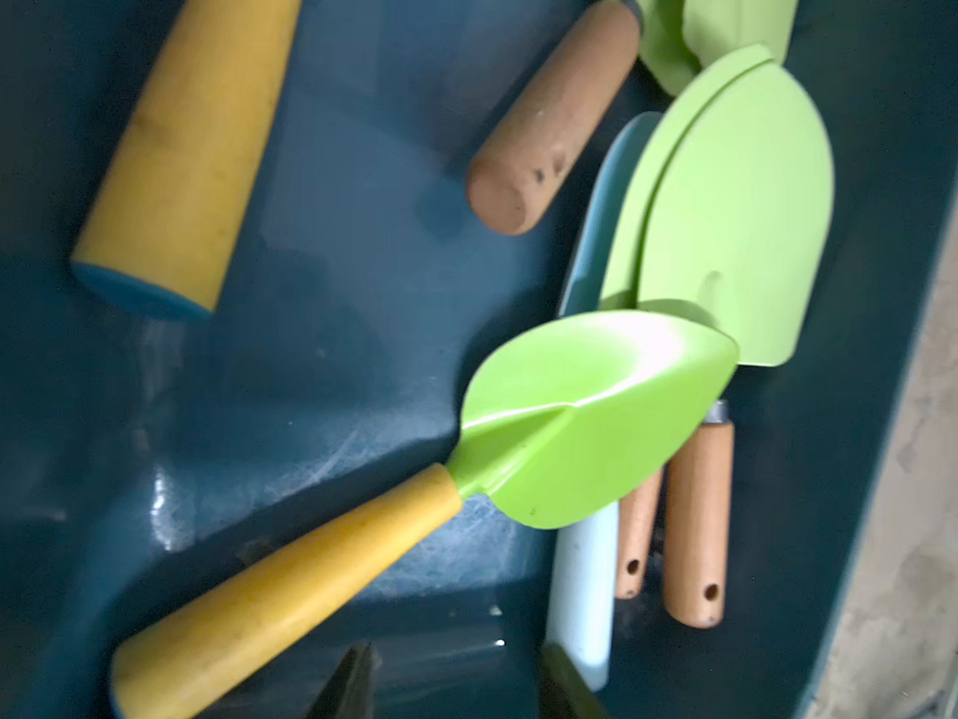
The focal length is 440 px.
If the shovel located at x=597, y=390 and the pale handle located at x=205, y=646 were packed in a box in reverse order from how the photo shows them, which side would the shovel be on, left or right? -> left
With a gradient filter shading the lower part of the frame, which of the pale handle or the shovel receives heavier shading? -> the pale handle
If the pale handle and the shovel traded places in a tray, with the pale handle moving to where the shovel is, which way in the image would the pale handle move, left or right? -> right
